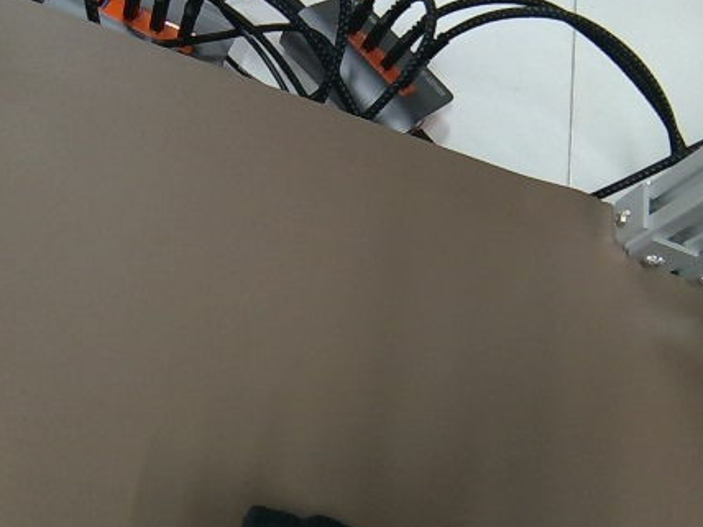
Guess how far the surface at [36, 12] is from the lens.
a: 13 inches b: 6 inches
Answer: a
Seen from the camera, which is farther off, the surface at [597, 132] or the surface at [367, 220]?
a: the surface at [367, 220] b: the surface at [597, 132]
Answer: b
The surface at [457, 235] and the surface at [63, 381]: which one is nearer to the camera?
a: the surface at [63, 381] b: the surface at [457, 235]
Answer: a
